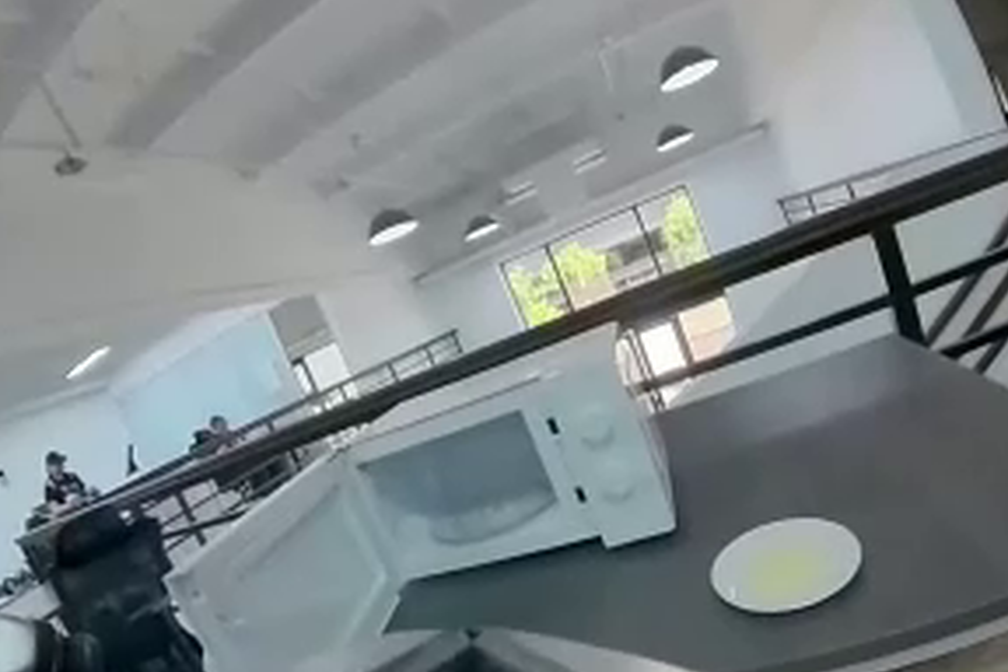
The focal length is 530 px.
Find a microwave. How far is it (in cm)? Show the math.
Pixel: (540, 453)
Edge pixels: (473, 381), (539, 547)
Span in the image = sqrt((539 - 473)^2 + (547 - 381)^2) = 179 px
True span ≈ 26.3 cm
Distance from the camera = focal length * true span / span in the image = 530 * 26.3 / 179 = 77.9 cm
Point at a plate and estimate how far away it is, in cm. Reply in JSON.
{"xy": [789, 565], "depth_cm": 49.2}
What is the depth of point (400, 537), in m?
0.851
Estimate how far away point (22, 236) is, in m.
3.254
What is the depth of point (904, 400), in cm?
69.1
